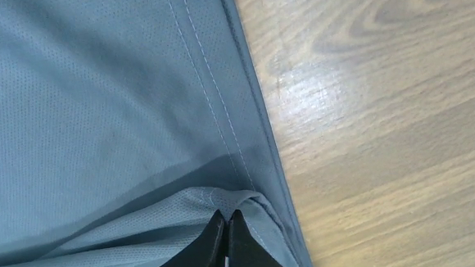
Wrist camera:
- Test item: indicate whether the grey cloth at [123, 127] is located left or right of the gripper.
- My answer: left.
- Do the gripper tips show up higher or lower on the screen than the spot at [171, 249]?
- The gripper tips are higher in the picture.
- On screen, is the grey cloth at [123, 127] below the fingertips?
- No.
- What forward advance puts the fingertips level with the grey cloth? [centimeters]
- Still 4.2 centimeters.
